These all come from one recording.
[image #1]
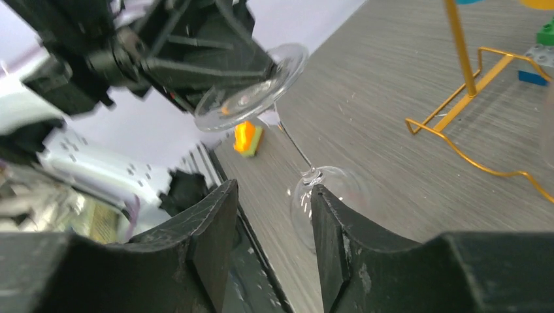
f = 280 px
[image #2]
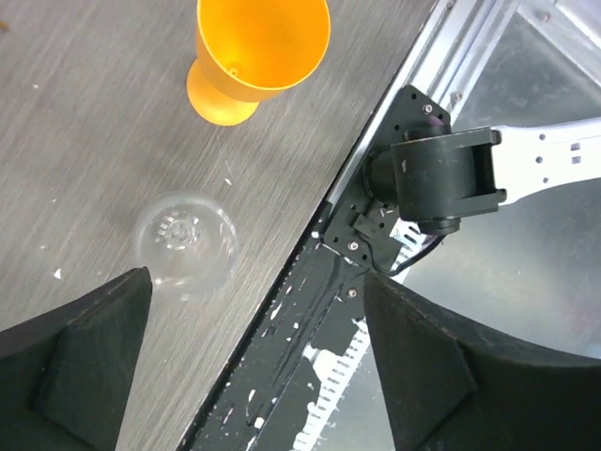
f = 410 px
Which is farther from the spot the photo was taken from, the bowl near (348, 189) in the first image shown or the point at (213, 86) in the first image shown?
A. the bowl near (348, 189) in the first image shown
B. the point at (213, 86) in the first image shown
A. the bowl near (348, 189) in the first image shown
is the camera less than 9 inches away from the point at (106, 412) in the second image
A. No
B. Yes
B. Yes
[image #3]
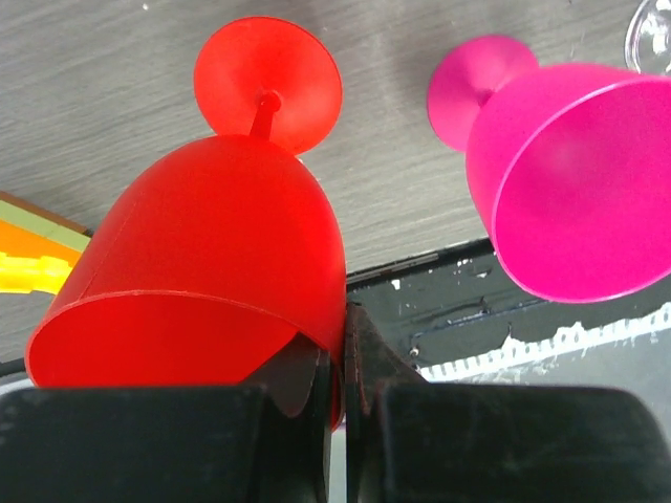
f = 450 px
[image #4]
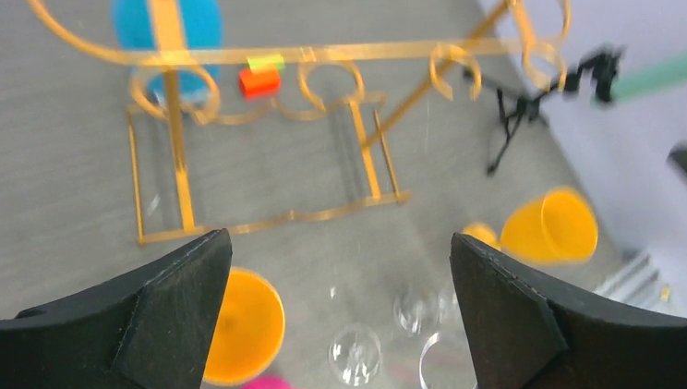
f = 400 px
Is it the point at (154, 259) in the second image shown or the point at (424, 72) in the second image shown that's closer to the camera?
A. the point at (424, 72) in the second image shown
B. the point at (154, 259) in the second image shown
B. the point at (154, 259) in the second image shown
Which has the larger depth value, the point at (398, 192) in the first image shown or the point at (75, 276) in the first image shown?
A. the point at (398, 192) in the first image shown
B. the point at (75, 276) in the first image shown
A. the point at (398, 192) in the first image shown
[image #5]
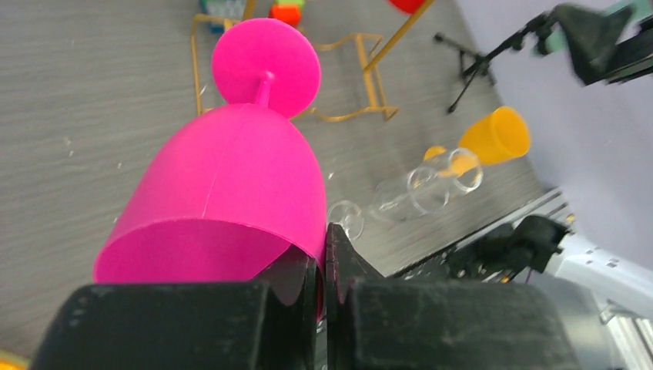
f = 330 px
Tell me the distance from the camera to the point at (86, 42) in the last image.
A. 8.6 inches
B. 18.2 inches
B. 18.2 inches
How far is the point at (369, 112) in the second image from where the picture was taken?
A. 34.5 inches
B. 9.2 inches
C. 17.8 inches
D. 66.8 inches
C. 17.8 inches
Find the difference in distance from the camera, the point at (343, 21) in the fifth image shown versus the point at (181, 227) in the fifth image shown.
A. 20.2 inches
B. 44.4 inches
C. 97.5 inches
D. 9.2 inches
A. 20.2 inches
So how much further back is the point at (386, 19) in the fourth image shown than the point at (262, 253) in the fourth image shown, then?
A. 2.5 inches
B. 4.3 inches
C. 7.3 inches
C. 7.3 inches
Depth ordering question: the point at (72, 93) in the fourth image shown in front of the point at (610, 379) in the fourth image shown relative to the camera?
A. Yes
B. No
B. No
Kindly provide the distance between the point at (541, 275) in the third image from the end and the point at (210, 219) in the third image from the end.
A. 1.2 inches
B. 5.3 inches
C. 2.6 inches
B. 5.3 inches
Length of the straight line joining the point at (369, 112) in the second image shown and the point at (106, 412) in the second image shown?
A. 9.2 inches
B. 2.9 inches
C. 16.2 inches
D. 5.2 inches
C. 16.2 inches
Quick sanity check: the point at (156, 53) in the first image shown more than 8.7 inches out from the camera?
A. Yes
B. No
B. No
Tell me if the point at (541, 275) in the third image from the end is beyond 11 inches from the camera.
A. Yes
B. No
B. No
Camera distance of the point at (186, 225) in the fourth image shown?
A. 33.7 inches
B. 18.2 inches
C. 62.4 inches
B. 18.2 inches
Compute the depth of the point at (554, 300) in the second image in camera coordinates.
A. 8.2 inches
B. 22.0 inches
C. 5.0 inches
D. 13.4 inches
B. 22.0 inches
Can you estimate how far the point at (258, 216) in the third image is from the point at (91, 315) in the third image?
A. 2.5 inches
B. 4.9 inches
A. 2.5 inches
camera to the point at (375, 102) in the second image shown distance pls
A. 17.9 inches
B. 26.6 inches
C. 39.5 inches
A. 17.9 inches
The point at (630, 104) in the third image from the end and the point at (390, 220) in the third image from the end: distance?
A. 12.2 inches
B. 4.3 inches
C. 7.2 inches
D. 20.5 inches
C. 7.2 inches
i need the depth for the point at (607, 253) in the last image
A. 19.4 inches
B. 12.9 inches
A. 19.4 inches
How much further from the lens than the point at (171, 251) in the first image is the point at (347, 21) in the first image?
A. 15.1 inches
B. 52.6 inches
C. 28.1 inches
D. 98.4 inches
C. 28.1 inches
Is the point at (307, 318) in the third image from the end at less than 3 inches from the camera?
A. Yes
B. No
B. No
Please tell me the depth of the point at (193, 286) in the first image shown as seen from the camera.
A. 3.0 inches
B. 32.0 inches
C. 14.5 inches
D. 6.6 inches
A. 3.0 inches
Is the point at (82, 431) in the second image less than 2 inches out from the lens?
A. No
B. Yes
A. No
